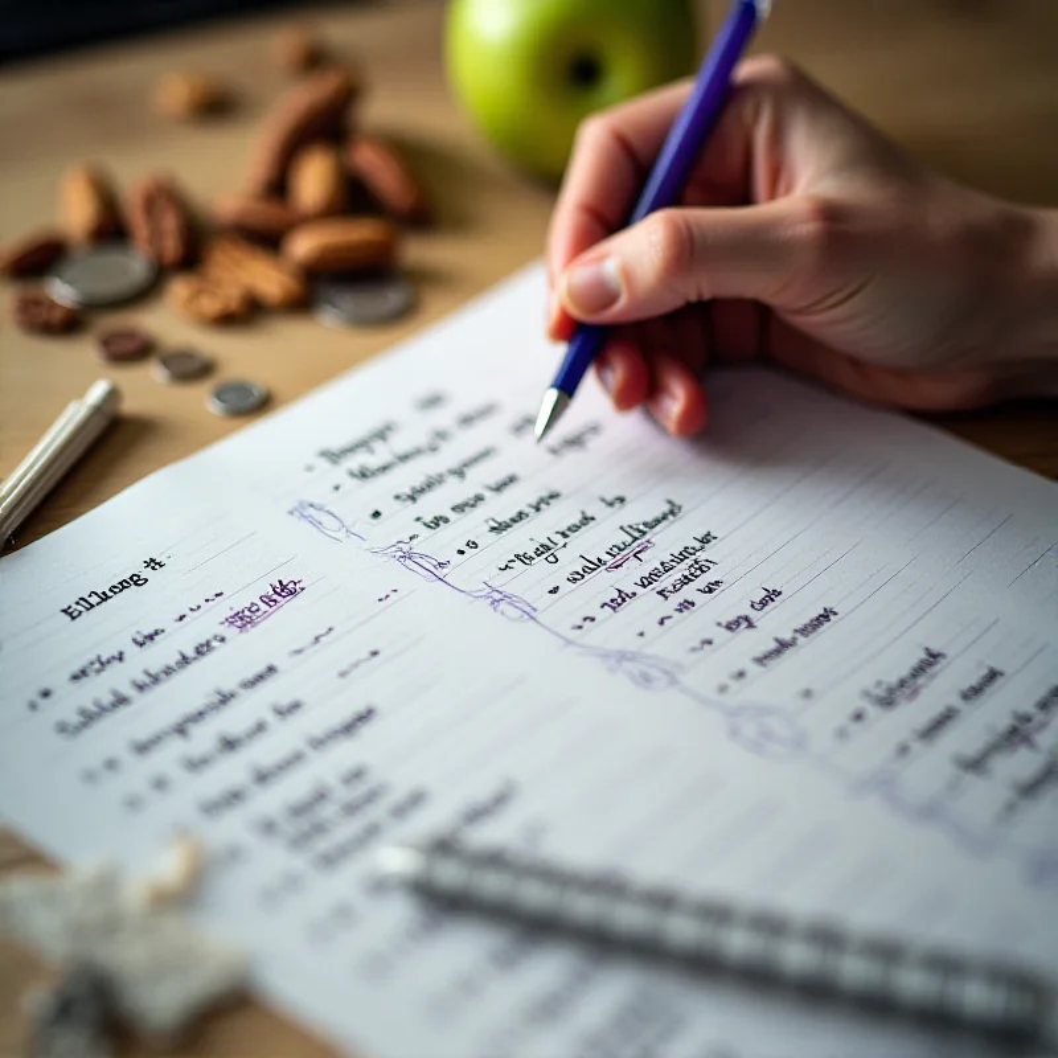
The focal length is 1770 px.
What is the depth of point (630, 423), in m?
0.400
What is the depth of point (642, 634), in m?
0.347
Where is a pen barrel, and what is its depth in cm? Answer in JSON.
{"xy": [745, 943], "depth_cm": 29.4}
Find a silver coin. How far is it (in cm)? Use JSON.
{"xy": [101, 277], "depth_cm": 44.0}
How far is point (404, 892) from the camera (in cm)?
30.7
